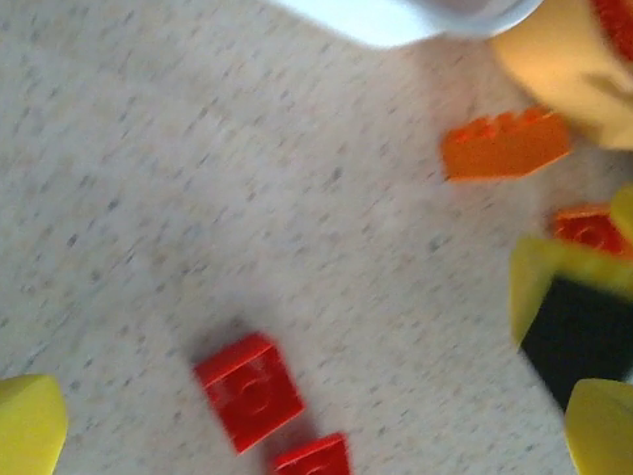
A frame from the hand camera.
### So in this shot, is the orange brick at 506,146 right or left of the red lego at 252,395?
Right

### Judging by the image, which way, down or up, should the red lego at 252,395 go to reach the orange brick at 506,146?
Up

### After a forward step of 0.067 m, would the gripper's fingertips sit short of the orange brick at 506,146? Return a boolean.
True

